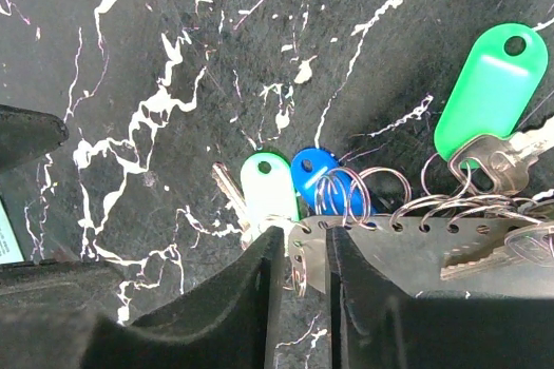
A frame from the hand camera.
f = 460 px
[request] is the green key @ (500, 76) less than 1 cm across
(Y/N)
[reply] N.
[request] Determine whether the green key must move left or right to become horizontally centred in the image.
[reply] Left.
